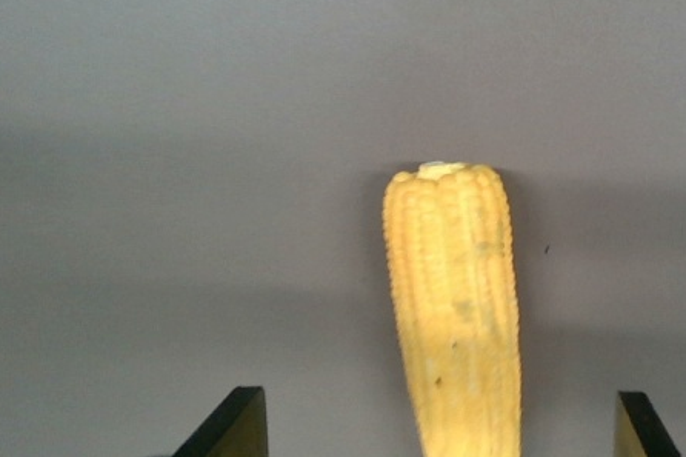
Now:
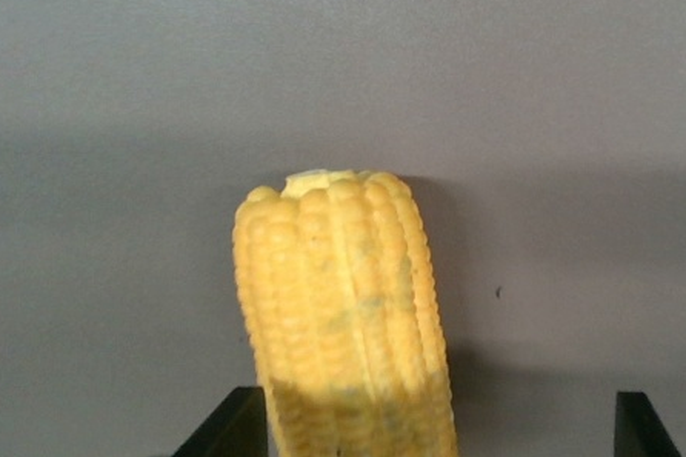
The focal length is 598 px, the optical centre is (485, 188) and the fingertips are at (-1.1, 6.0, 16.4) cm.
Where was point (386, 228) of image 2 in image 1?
[490, 201]
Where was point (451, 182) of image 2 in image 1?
[519, 173]
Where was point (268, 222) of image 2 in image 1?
[418, 194]
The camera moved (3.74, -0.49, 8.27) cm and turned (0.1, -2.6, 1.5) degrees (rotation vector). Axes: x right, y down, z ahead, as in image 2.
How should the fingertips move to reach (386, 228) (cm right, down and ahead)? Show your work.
In image 1: (490, 201)
Lens distortion: small
With the camera's turn undone = (490, 201) rotated by (-0.1, 2.6, -1.5) degrees = (518, 202)
Parallax in x = 518 − 386 = 132 px
Pixels from centre = 518 − 485 = 33 px
Depth = (focal length × move right − pixels from centre × move ahead) / parallax = (598 × 3.74 − 33 × 8.27) / 132 = (2236.52 − 272.91) / 132 = 1963.61 / 132 = 14.9 cm
Right of the camera = (x − centre x) × depth / focal length = (386 − 485) × 14.9 / 598 = -2.5 cm
Down from the camera = (y − centre y) × depth / focal length = (228 − 188) × 14.9 / 598 = 1.0 cm
From the fingertips = (right, down, depth) − fingertips = (-2.5, 1.0, 14.9) − (-1.1, 6.0, 16.4) = (-1.4, -5.0, -1.5) cm
Would the fingertips close on that exact spot? no
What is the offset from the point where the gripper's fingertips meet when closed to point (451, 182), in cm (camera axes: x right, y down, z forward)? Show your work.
In image 1: (519, 173)
Lens distortion: small
With the camera's turn undone = (519, 173) rotated by (-0.1, 2.6, -1.5) degrees = (546, 173)
Parallax in x = 546 − 451 = 95 px
Pixels from centre = 546 − 485 = 61 px
Depth = (focal length × move right − pixels from centre × move ahead) / parallax = (598 × 3.74 − 61 × 8.27) / 95 = (2236.52 − 504.47) / 95 = 1732.05 / 95 = 18.2 cm
Right of the camera = (x − centre x) × depth / focal length = (451 − 485) × 18.2 / 598 = -1.0 cm
Down from the camera = (y − centre y) × depth / focal length = (182 − 188) × 18.2 / 598 = -0.2 cm
From the fingertips = (right, down, depth) − fingertips = (-1.0, -0.2, 18.2) − (-1.1, 6.0, 16.4) = (0.1, -6.2, 1.8) cm
Would the fingertips close on that exact spot? no
